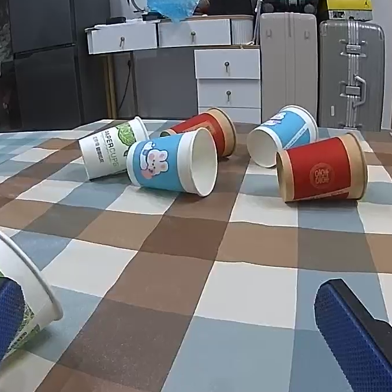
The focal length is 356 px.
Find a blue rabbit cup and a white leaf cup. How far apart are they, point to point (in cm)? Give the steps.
Blue rabbit cup: pixel (173, 161), depth ≈ 36.2 cm
White leaf cup: pixel (109, 146), depth ≈ 43.2 cm
Offset in the image plane ≈ 8.2 cm
Depth offset = 43.2 − 36.2 = 7.0 cm
Straight-line distance = √(offset in the image plane² + depth offset²) = √(8.2² + 7.0²) = 10.8 cm
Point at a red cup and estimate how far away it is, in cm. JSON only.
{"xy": [319, 169], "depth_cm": 32.3}
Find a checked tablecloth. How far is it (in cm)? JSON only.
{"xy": [210, 248], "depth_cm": 29.1}
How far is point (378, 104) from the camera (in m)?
1.56
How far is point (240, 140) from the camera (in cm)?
57.1
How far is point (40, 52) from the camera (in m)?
2.04
